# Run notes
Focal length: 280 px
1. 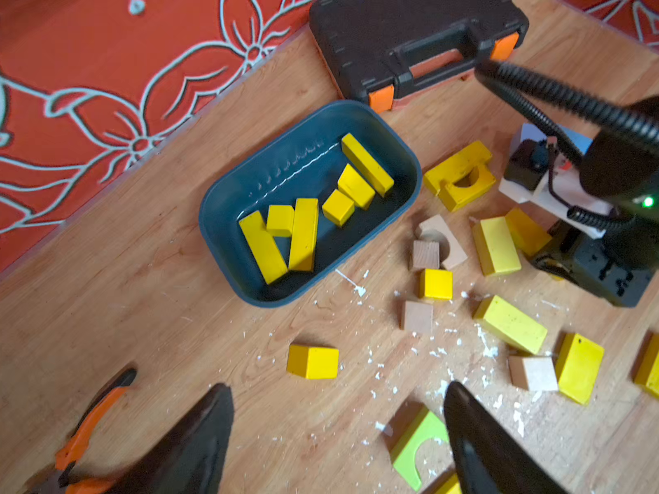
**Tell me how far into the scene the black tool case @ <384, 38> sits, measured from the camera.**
The black tool case @ <384, 38> sits about 0.368 m away.

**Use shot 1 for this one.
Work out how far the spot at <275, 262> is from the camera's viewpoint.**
That's 0.345 m.

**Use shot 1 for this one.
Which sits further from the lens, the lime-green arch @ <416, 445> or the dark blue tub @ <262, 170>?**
Farther: the dark blue tub

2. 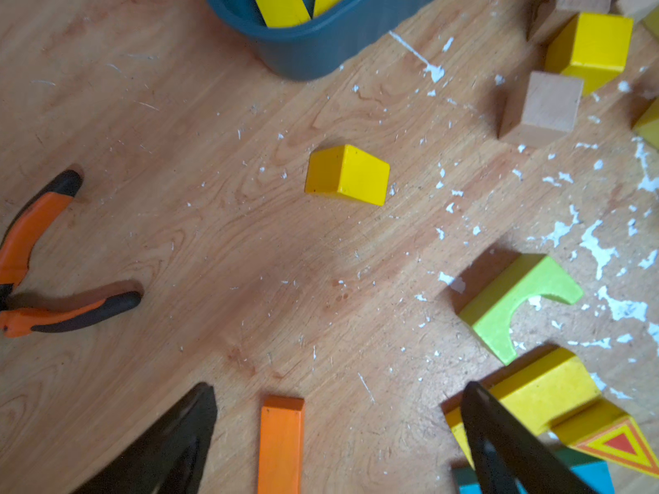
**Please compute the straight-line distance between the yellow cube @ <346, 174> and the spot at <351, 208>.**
approx 0.032 m

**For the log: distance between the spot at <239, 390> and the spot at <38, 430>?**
roughly 0.174 m

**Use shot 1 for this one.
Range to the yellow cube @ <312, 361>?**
The camera is 0.301 m from the yellow cube @ <312, 361>.

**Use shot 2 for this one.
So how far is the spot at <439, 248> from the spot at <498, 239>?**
Around 0.039 m.

